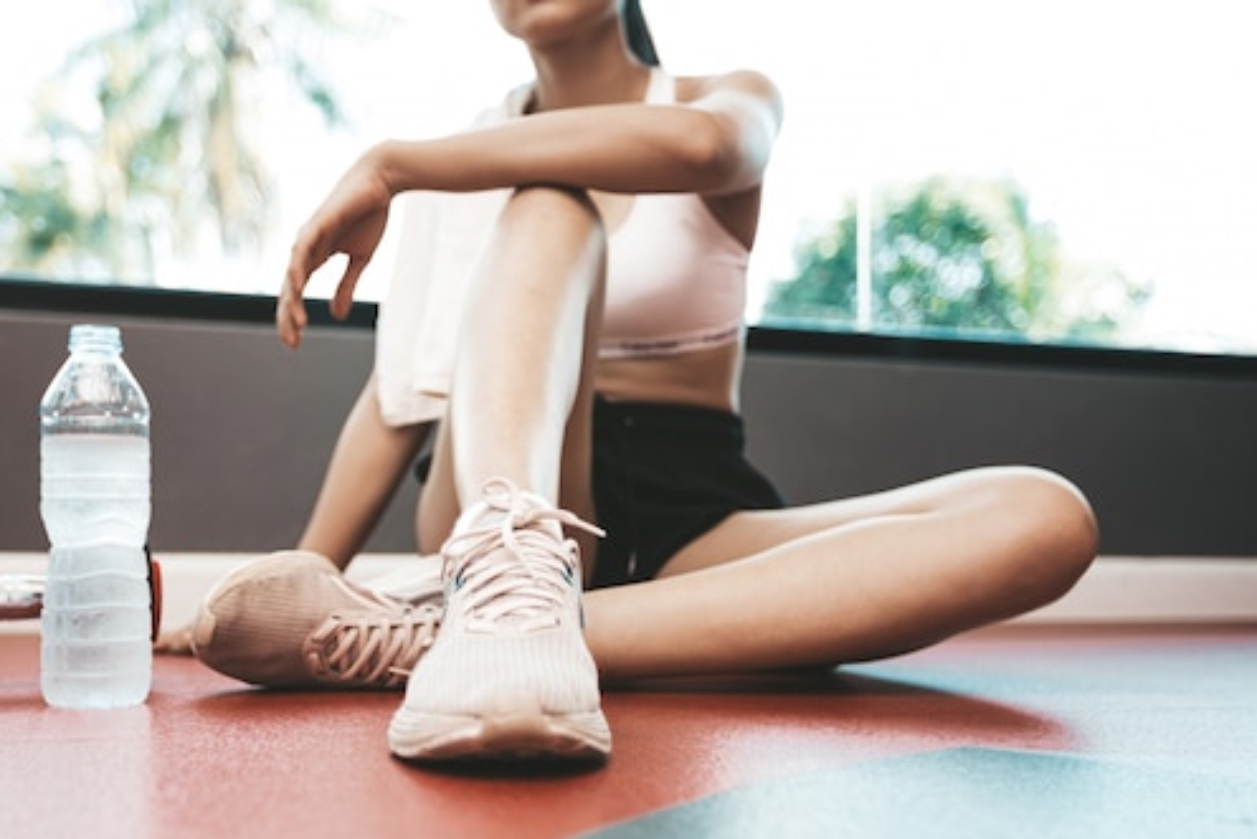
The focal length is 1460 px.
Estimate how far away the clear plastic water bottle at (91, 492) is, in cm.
140.6
